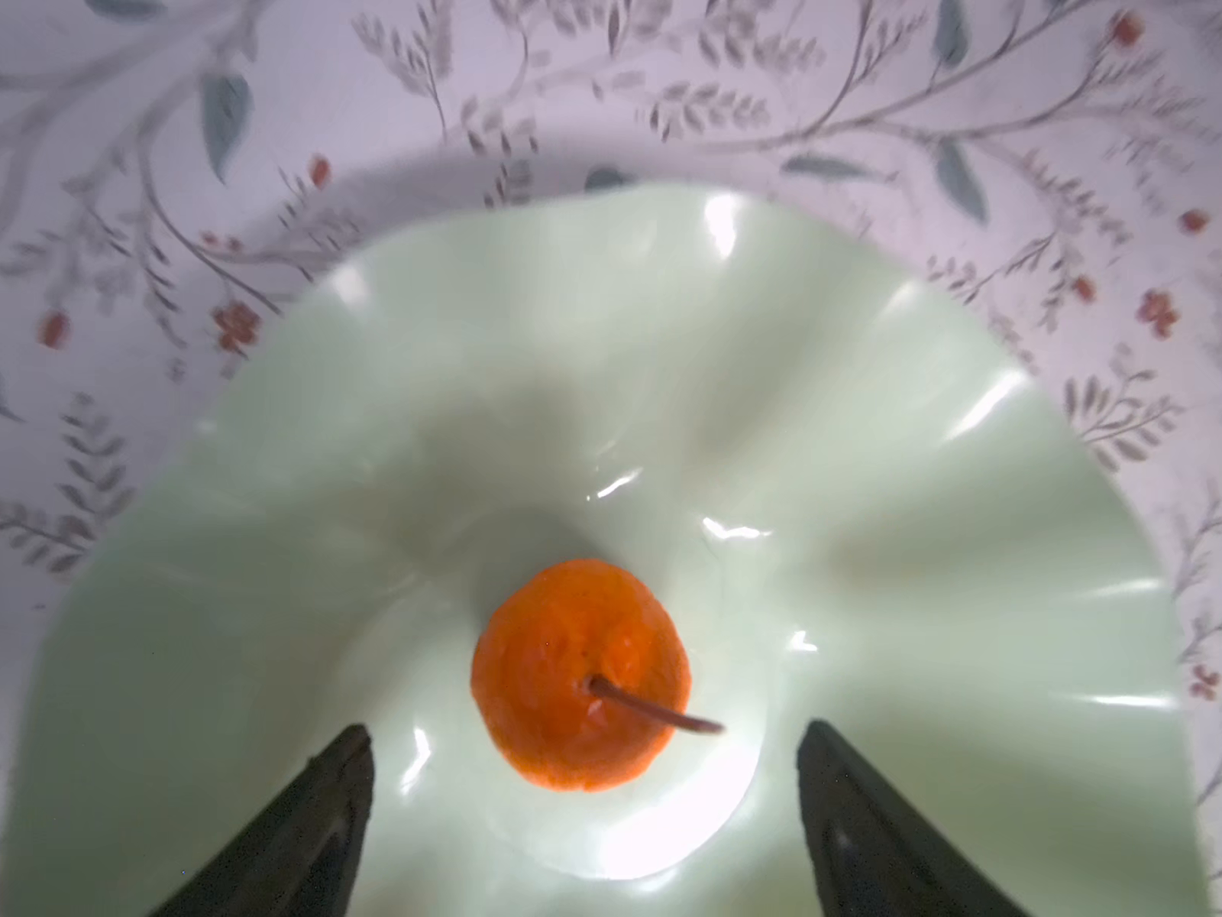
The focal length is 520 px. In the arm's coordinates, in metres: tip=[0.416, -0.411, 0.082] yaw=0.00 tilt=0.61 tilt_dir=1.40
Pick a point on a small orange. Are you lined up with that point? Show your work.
Small orange: at (580, 625)
Going straight down, the gripper lands at: (570, 724)
Error right in the image ≈ 0.002 m
Error up in the image ≈ 0.019 m
Image right, in the arm's axes = (cos(yaw), sin(yaw)) = (cos(0.00), sin(0.00)) = (1.000, 0.000)
Image up, in the arm's axes = (-sin(yaw), cos(yaw)) = (0.000, 1.000)
Move = error right · image right + error up · image up = 0.002 · (1.000, 0.000) + 0.019 · (0.000, 1.000) = (0.002, 0.019) m
New position = tip + move = (0.416, -0.411) + (0.002, 0.019) = (0.418, -0.392) m
Length of the move = √(0.002² + 0.019²) = 0.019 m
Lined up (within 0.02 m)? 0.019 < 0.02, so yes
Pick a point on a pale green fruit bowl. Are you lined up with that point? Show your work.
Pale green fruit bowl: at (652, 380)
Going straight down, the gripper lands at: (570, 724)
Error right in the image ≈ 0.021 m
Error up in the image ≈ 0.074 m
Image right, in the arm's axes = (cos(yaw), sin(yaw)) = (cos(0.00), sin(0.00)) = (1.000, 0.000)
Image up, in the arm's axes = (-sin(yaw), cos(yaw)) = (0.000, 1.000)
Move = error right · image right + error up · image up = 0.021 · (1.000, 0.000) + 0.074 · (0.000, 1.000) = (0.021, 0.074) m
New position = tip + move = (0.416, -0.411) + (0.021, 0.074) = (0.437, -0.337) m
Length of the move = √(0.021² + 0.074²) = 0.077 m
Lined up (within 0.02 m)? 0.077 ≥ 0.02, so no
